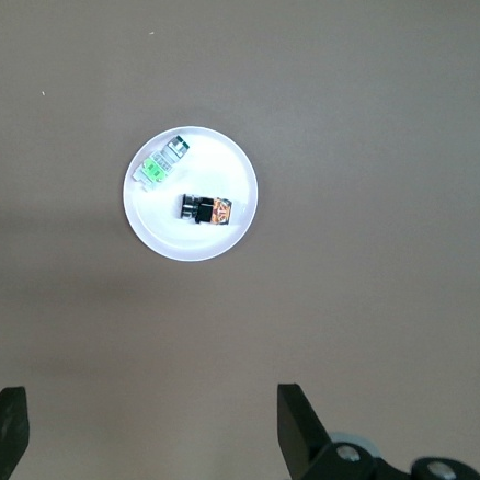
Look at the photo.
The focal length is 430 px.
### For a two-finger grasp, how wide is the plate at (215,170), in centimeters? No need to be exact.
It's about 18 cm across.

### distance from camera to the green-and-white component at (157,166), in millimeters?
Somewhere near 563 mm.

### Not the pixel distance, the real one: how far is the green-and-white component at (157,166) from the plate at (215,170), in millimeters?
roughly 83 mm

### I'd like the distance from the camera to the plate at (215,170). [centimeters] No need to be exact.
Around 59 cm.

